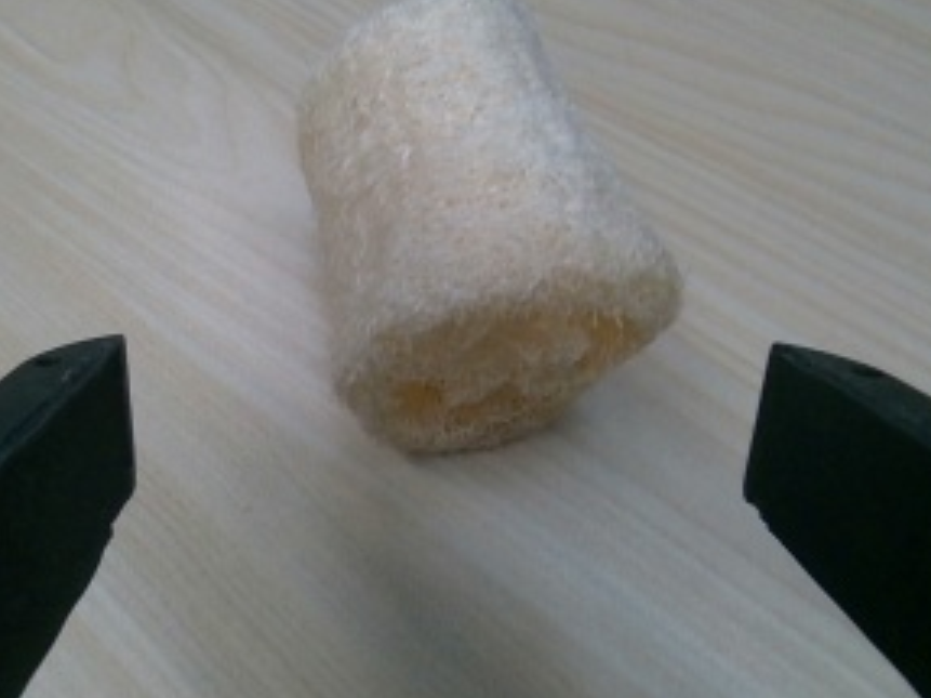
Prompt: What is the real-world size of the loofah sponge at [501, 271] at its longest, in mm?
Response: 85 millimeters or so.

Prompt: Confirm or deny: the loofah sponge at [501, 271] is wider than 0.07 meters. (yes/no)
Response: no

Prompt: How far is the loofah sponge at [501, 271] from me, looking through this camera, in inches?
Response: Its depth is about 4.2 inches.

